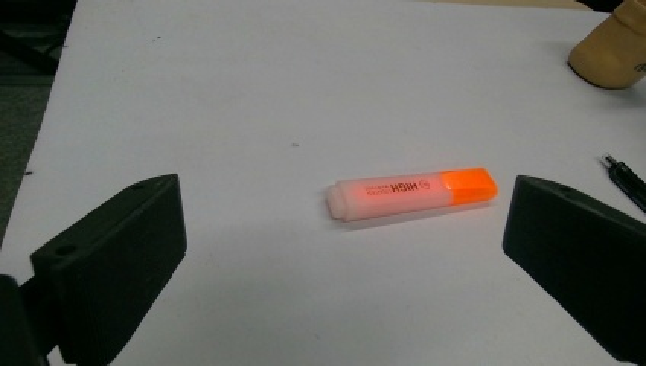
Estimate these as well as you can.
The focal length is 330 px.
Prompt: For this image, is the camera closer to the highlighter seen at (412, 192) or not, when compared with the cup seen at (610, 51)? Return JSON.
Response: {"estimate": true}

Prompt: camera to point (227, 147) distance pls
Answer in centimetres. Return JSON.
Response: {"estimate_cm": 21.9}

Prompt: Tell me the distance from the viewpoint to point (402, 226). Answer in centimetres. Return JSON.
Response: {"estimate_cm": 20.8}

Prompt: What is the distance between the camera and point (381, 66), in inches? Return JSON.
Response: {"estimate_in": 12.5}

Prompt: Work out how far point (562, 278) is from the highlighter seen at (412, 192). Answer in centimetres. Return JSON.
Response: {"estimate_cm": 13.2}

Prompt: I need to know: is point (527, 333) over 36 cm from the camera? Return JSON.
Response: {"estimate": false}

